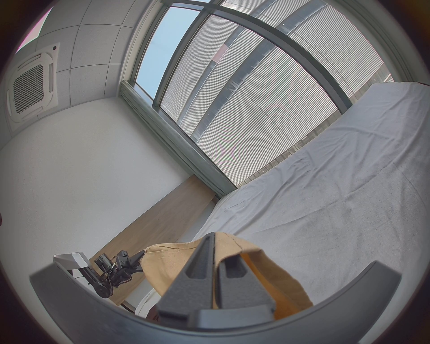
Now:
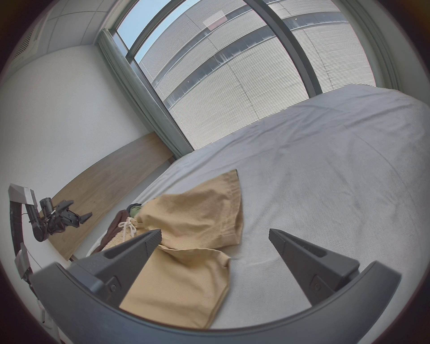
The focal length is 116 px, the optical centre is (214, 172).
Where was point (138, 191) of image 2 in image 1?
[188, 237]
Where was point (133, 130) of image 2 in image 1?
[175, 176]
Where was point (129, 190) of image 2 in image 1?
[179, 237]
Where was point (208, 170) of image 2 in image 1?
[272, 224]
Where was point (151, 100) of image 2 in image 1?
[186, 146]
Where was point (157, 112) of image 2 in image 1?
[195, 156]
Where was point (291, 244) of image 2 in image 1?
on the gripper
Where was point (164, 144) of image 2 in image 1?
[206, 185]
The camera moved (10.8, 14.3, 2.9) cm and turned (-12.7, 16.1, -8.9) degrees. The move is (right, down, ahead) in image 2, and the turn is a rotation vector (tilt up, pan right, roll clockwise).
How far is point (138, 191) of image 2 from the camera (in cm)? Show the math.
In image 1: (188, 237)
Lens distortion: too large to triangulate
Estimated depth ≈ 96.4 cm
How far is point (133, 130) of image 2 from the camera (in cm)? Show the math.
In image 1: (175, 176)
Lens distortion: too large to triangulate
Estimated depth ≈ 115.0 cm
